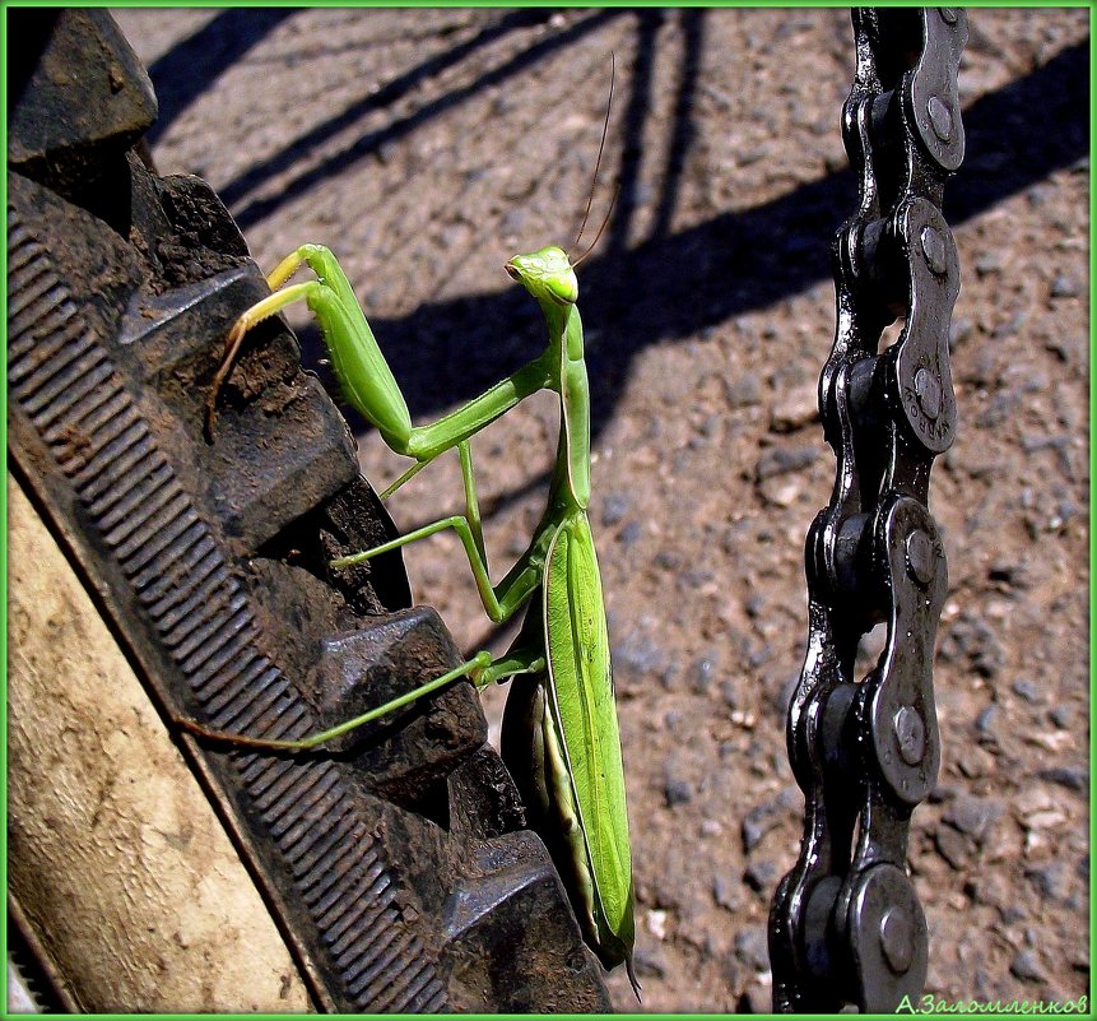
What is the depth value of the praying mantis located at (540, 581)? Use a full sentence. The camera sees the praying mantis located at (540, 581) at a depth of 15.3cm.
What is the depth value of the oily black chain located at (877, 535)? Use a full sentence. The camera sees the oily black chain located at (877, 535) at a depth of 12.5cm.
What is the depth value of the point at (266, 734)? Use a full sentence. The camera sees the point at (266, 734) at a depth of 11.6cm.
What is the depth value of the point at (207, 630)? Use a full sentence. The camera sees the point at (207, 630) at a depth of 11.4cm.
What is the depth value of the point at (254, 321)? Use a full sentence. The camera sees the point at (254, 321) at a depth of 11.7cm.
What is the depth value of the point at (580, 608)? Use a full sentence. The camera sees the point at (580, 608) at a depth of 15.1cm.
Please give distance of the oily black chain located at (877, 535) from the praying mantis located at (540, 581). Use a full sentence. The direct distance between the oily black chain located at (877, 535) and the praying mantis located at (540, 581) works out to 3.7cm.
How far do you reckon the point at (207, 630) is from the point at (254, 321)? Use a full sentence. distance from the point at (207, 630) to the point at (254, 321) is roughly 2.2cm
